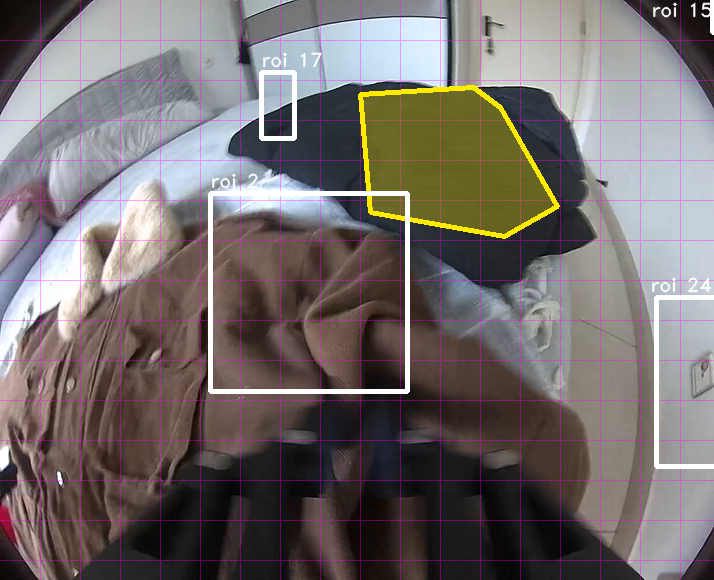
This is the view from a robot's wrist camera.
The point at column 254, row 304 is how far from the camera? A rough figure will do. About 16 cm.
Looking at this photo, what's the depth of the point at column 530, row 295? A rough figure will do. About 17 cm.
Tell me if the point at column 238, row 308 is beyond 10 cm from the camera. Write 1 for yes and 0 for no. 1
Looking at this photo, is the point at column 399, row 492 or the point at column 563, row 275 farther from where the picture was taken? The point at column 563, row 275.
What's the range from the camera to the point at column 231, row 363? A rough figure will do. About 15 cm.
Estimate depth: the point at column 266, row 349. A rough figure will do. About 15 cm.
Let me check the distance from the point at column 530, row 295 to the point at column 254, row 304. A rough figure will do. About 19 cm.
